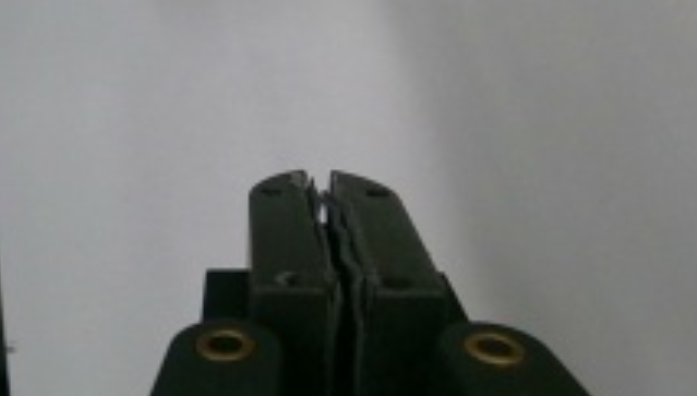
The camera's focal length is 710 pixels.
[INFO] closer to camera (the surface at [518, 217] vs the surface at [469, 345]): the surface at [469, 345]
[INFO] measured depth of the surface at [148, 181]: 228mm
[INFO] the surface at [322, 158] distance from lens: 230mm
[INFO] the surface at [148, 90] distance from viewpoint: 242mm
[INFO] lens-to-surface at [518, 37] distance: 246mm
